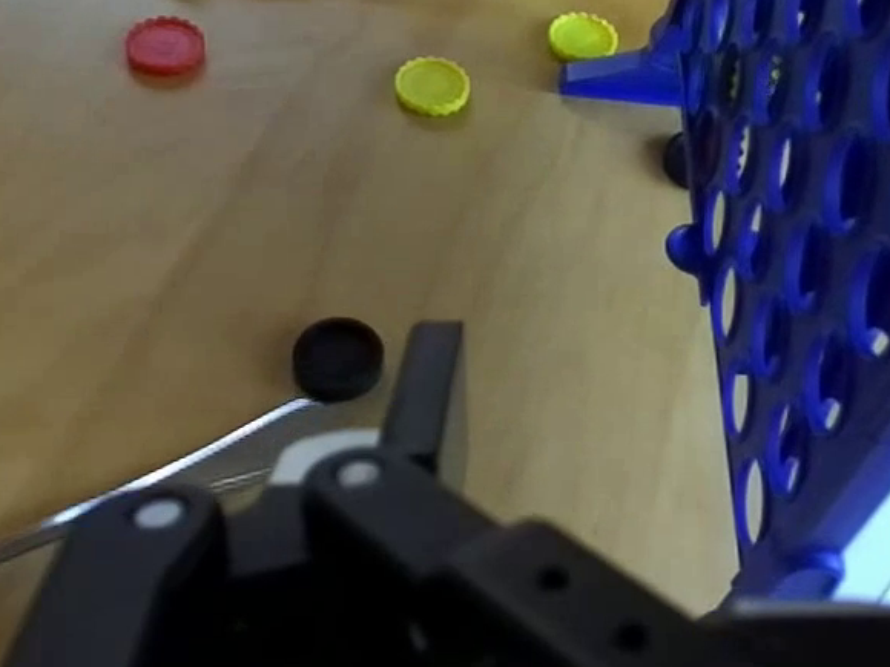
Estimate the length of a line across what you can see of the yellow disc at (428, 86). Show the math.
Actual size ≈ 3.3 cm
Opposite edges: (395, 86), (470, 86)
Size in pixels = 470 - 395 = 75 px
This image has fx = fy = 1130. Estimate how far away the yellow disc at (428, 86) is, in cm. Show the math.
Distance = focal length * actual size / size in pixels = 1130 * 3.3 / 75 = 49.7 cm
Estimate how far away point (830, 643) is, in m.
0.091
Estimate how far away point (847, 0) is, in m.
0.276
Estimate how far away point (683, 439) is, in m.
0.401
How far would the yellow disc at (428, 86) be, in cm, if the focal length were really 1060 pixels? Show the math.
Distance = focal length * actual size / size in pixels = 1060 * 3.3 / 75 = 46.6 cm
